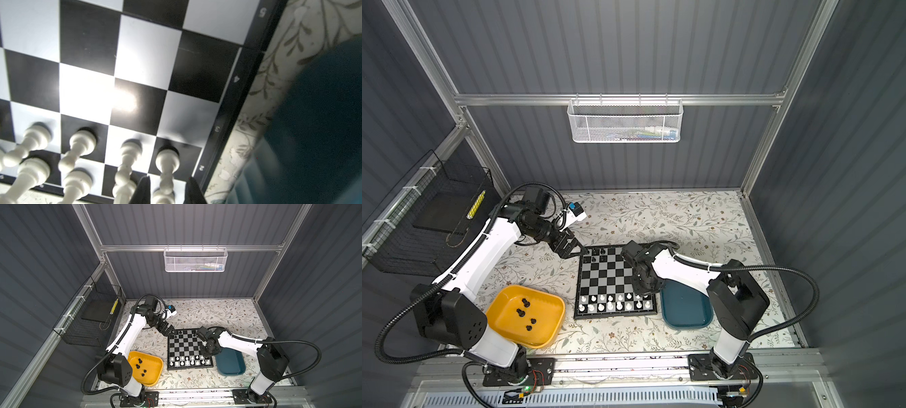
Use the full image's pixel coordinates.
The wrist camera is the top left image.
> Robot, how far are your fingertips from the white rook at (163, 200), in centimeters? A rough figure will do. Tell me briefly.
Measured at the fingertips, my distance to the white rook at (163, 200) is 4 cm.
